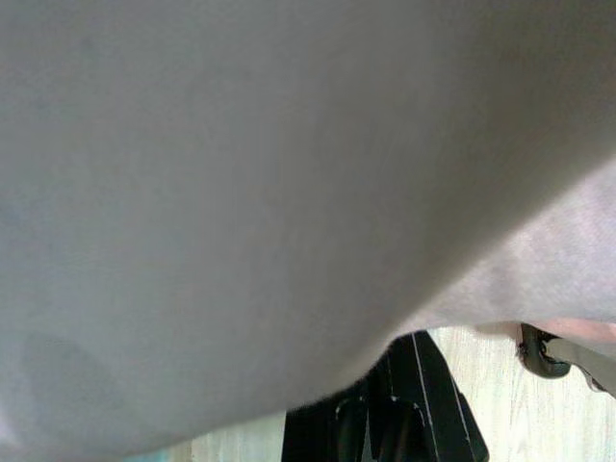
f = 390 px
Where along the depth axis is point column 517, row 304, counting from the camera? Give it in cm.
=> It's roughly 6.7 cm from the lens.
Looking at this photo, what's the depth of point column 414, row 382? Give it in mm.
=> Somewhere near 71 mm.
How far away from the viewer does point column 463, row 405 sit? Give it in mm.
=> Roughly 69 mm.
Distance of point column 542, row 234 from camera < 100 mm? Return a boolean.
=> True
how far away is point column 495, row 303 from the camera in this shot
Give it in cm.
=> Maybe 6.8 cm.
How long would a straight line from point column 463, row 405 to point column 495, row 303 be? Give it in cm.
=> Around 1.9 cm, point to point.
